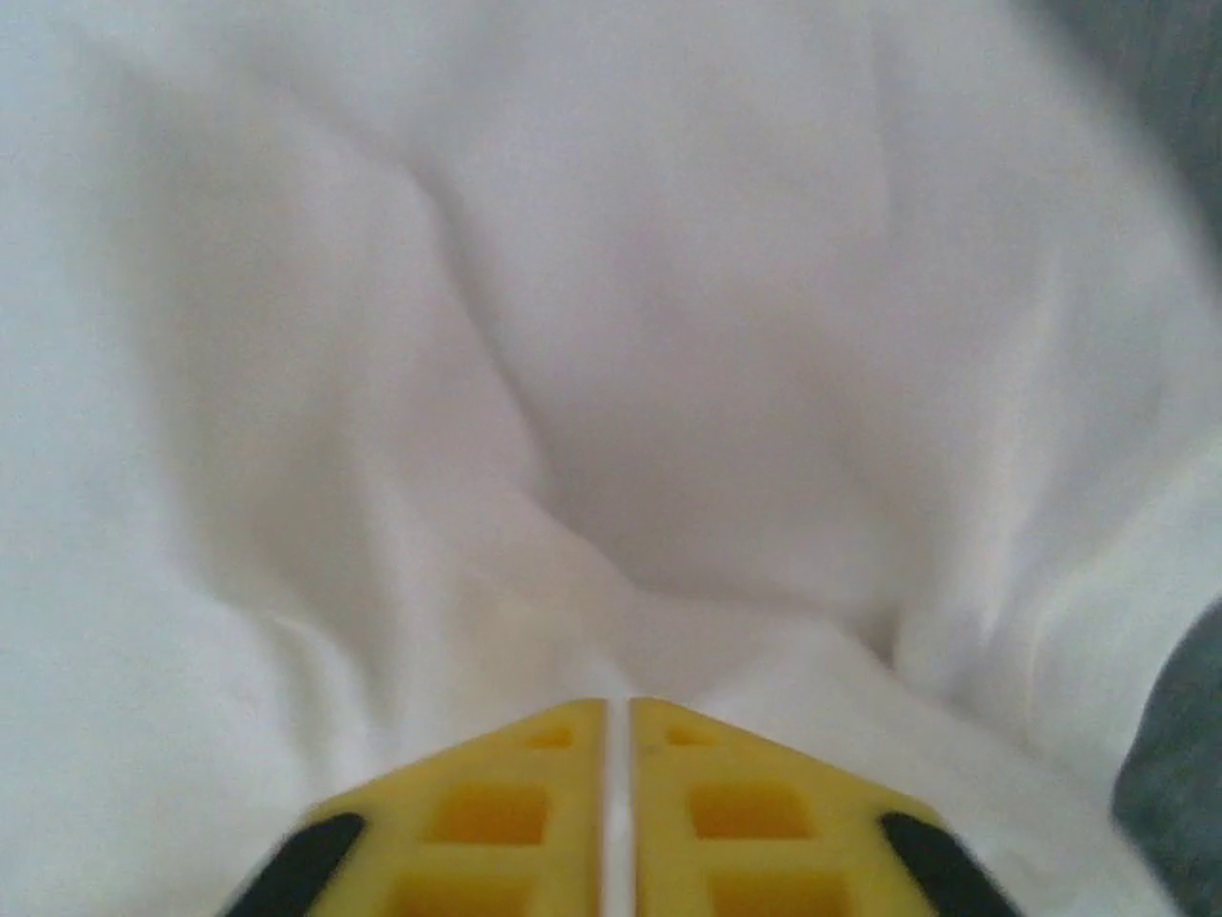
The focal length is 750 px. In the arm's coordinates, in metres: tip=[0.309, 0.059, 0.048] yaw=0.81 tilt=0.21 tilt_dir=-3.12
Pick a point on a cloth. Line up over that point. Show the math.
Cloth: pixel (482, 363)
Where the gripper would land: (651, 601)
Offset right in the picture ≈ -0.027 m
Offset up in the picture ≈ 0.040 m
Picture right, in the arm's axes = (cos(yaw), sin(yaw)) = (cos(0.81), sin(0.81)) = (0.689, 0.724)
Picture up, in the arm's axes = (-sin(yaw), cos(yaw)) = (-0.724, 0.689)
Move = offset right · picture right + offset up · picture up = -0.027 · (0.689, 0.724) + 0.040 · (-0.724, 0.689) = (-0.048, 0.008) m
Target = tip + move = (0.309, 0.059) + (-0.048, 0.008) = (0.261, 0.067) m
Length of the move = √((-0.048)² + 0.008²) = 0.049 m
Lined up to begin with (within 0.02 m)? 0.049 ≥ 0.02, so no
